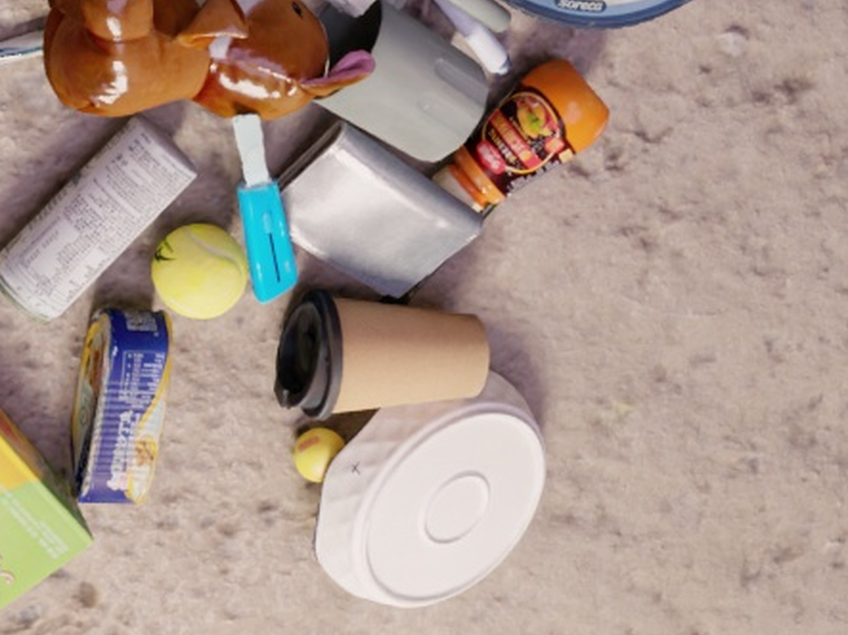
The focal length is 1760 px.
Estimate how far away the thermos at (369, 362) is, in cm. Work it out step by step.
Edges: (276, 348), (485, 385)
Actual span parallel to the image plane ≈ 15.2 cm
Span in the image = √((485 − 276)² + (385 − 348)²) = 212 px
Depth = focal length × actual span / span in the image = 1760 × 15.2 / 212 = 126.2 cm
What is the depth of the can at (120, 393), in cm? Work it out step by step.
Edges: (129, 308), (107, 504)
Actual span parallel to the image plane ≈ 13.7 cm
Span in the image = √((129 − 107)² + (504 − 308)²) = 197 px
Depth = focal length × actual span / span in the image = 1760 × 13.7 / 197 = 122.4 cm
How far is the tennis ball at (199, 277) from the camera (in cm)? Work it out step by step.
Edges: (149, 271), (248, 271)
Actual span parallel to the image plane ≈ 6.7 cm
Span in the image = 248 − 149 = 99 px
Depth = focal length × actual span / span in the image = 1760 × 6.7 / 99 = 119.1 cm
